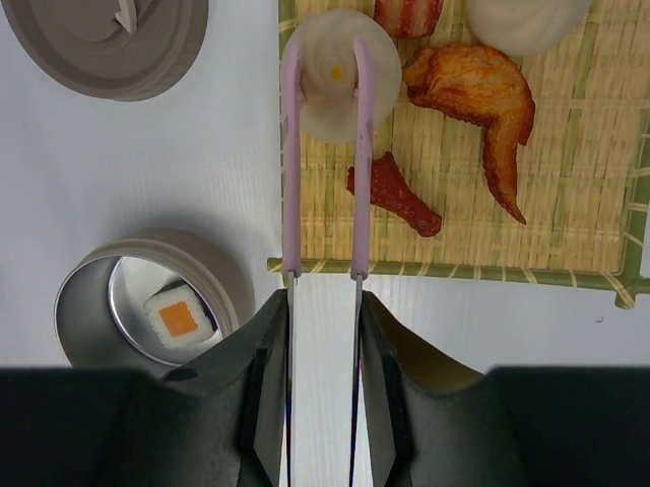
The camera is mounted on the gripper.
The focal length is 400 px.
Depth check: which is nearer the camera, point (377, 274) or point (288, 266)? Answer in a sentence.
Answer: Between point (377, 274) and point (288, 266), the one more in the foreground is point (288, 266).
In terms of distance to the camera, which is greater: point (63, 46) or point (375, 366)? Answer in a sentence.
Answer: Depth comparison of point (63, 46) and point (375, 366): the farther is point (63, 46).
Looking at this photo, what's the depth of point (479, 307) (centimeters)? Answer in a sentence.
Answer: Looking through the camera, point (479, 307) is about 26.5 centimeters away.
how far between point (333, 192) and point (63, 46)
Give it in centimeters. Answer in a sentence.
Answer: In the real scene, point (333, 192) and point (63, 46) are separated by 18.2 centimeters, point to point.
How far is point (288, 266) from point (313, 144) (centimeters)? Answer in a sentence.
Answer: The actual distance between point (288, 266) and point (313, 144) is close to 11.8 centimeters.
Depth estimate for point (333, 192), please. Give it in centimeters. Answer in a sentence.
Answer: The photo places point (333, 192) at a depth of 24.5 centimeters.
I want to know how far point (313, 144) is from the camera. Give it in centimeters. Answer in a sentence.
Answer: The scene depth at point (313, 144) is 23.8 centimeters.
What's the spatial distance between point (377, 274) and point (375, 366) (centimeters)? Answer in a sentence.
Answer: As the crow flies, point (377, 274) to point (375, 366) is 17.8 centimeters.
